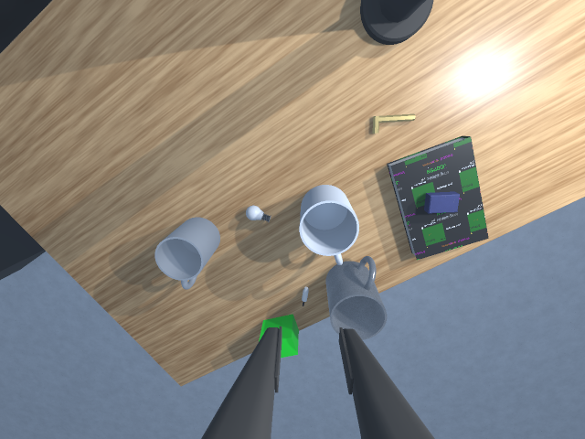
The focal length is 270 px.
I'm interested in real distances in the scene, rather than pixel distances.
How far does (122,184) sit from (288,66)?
33.7cm

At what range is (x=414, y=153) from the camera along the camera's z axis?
0.432 meters

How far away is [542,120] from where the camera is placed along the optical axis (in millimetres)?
407

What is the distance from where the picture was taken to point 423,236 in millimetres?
452

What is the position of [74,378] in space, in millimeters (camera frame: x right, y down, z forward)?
(-1466, 1066, 1844)

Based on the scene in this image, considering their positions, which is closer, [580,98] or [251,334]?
[580,98]

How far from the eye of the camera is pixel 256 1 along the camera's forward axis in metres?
0.375

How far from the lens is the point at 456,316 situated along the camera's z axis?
1.530 meters

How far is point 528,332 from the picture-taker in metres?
1.542

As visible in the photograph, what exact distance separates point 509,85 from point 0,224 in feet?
6.391

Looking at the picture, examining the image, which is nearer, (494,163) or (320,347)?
(494,163)

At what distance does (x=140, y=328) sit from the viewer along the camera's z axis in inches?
22.85

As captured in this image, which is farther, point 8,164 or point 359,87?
point 8,164

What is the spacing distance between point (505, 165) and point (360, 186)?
22.5 centimetres

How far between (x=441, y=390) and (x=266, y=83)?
2.075m

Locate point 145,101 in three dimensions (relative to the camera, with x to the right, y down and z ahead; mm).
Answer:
(-228, -182, 426)

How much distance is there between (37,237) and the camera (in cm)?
51.7
